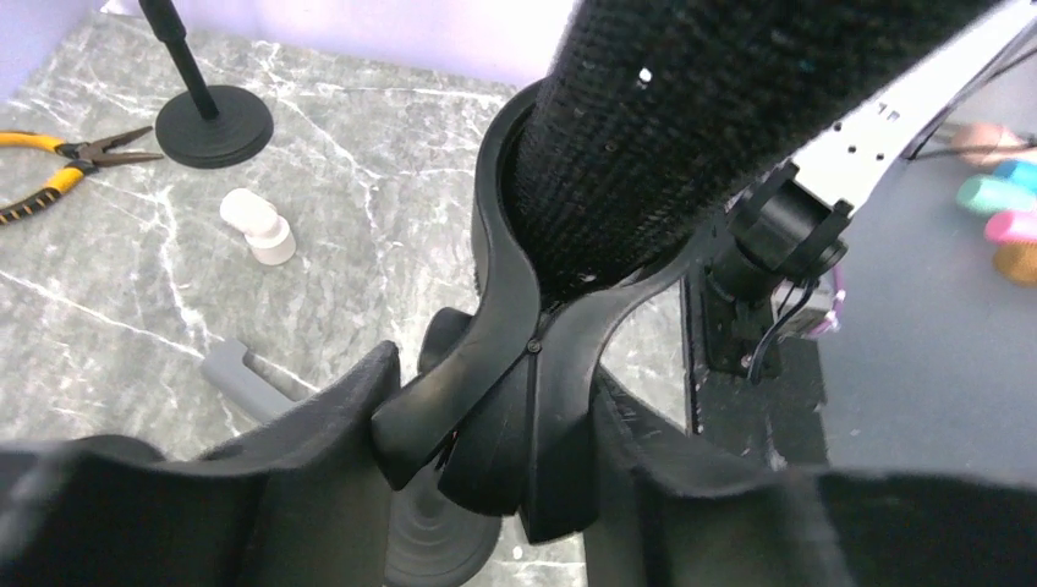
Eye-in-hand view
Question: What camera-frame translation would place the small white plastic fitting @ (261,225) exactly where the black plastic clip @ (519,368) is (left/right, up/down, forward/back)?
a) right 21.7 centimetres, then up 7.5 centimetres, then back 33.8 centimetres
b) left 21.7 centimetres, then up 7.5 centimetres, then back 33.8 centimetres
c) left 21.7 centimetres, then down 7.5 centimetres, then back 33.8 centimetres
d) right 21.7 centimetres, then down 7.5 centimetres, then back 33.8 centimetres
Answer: d

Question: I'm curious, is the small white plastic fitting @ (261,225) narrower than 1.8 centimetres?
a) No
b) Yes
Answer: a

